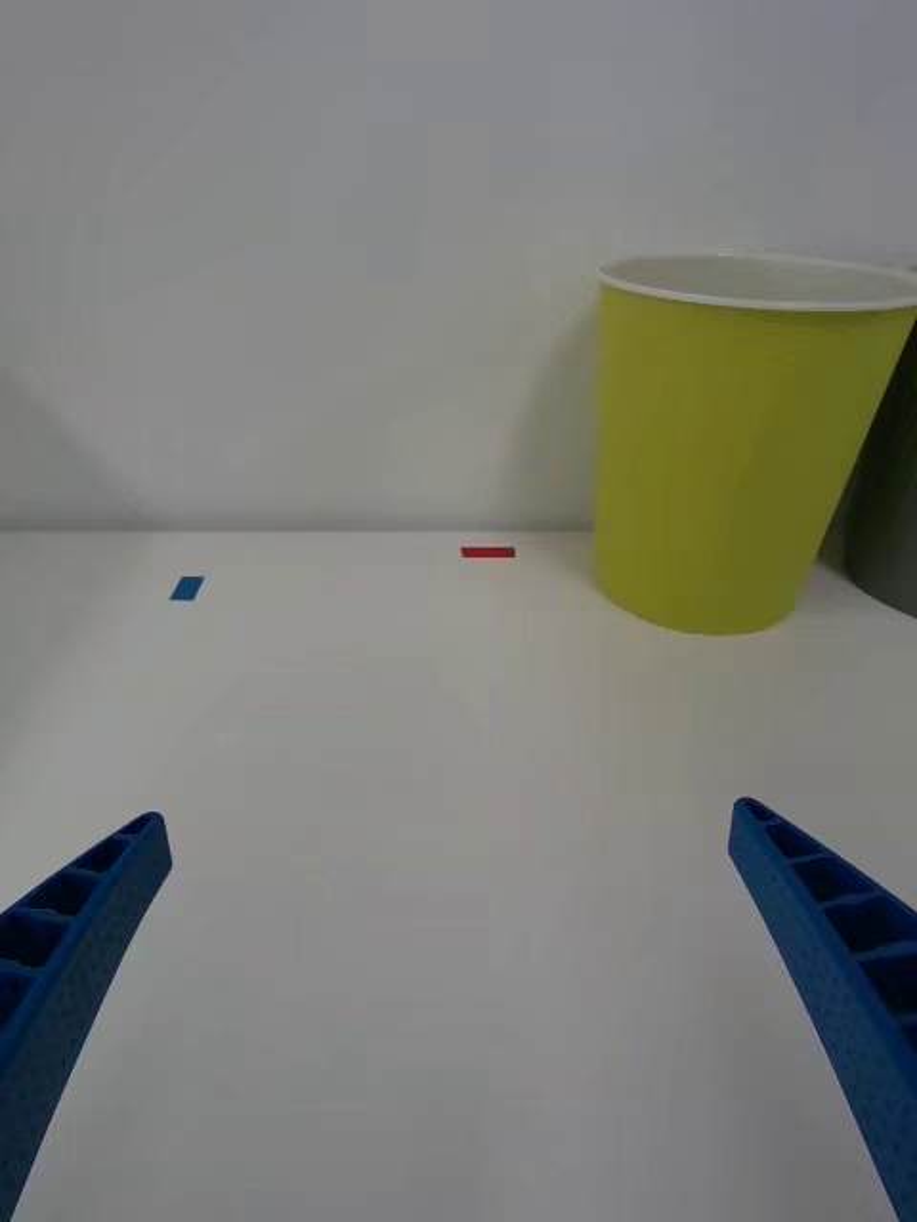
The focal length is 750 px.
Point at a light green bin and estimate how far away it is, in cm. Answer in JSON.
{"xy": [734, 461], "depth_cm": 46.0}
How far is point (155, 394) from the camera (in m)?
0.62
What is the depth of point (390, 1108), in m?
0.27
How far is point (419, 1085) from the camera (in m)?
0.28
